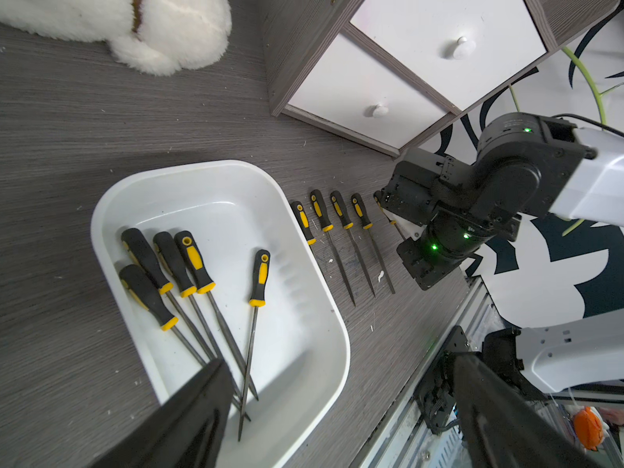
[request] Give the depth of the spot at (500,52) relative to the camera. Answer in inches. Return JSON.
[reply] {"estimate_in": 13.9}
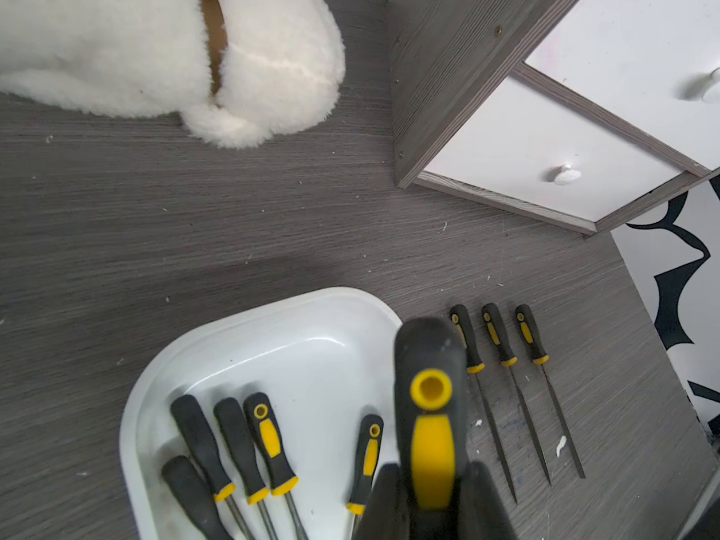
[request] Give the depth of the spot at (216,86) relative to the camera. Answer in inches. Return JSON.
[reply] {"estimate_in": 11.5}
